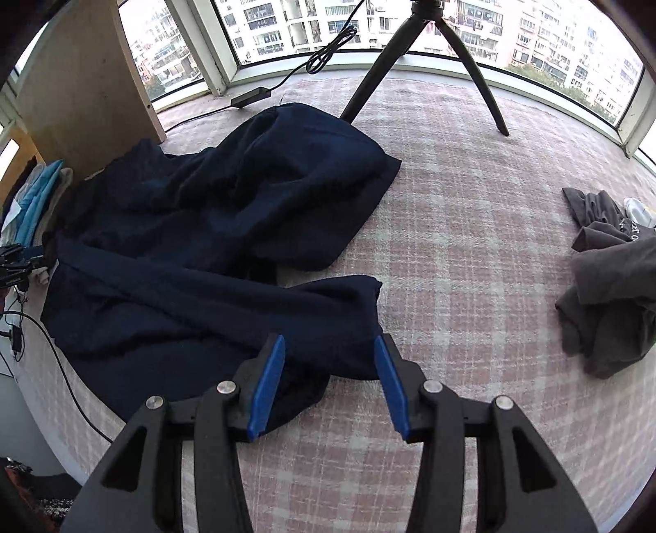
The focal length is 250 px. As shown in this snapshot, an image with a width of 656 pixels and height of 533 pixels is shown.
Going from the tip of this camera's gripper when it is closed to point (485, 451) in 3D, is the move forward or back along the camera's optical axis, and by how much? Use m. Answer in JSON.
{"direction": "back", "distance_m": 0.074}

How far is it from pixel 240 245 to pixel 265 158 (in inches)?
3.07

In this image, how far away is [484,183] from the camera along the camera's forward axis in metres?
0.215

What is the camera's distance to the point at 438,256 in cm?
19.6

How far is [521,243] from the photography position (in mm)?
186

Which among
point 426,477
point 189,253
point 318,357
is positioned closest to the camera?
point 426,477

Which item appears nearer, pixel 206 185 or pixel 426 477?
pixel 426 477

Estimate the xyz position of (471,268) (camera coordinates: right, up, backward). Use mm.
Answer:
(121, 4, -187)

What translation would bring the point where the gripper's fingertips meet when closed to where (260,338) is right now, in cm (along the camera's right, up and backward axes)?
(-4.8, -0.8, -3.5)

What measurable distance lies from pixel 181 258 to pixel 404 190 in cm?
22.4

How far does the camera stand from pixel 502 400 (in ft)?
0.210

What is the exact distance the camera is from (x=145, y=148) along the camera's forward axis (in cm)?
28.3

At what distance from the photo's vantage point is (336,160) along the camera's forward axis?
0.644 ft

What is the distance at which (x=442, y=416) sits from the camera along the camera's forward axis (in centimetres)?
6.2

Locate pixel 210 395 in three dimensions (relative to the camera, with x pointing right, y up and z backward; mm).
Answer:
(-39, -40, -70)

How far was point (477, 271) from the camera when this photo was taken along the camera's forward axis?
18.6cm

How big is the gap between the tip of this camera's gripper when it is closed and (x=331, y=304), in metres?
0.037

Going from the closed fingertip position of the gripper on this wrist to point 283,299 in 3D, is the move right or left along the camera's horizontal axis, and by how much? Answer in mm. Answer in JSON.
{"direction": "left", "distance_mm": 31}

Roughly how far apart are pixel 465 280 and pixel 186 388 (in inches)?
9.61

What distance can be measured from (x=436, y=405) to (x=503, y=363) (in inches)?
5.50

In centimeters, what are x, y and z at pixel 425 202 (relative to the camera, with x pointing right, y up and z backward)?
(9.1, 6.6, -21.6)

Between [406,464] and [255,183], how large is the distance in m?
0.262

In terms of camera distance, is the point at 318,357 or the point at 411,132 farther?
the point at 411,132

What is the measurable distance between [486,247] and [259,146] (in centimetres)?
22.0

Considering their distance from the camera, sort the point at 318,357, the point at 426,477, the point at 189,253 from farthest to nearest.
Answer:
the point at 189,253
the point at 318,357
the point at 426,477

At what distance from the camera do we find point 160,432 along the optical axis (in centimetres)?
5.2
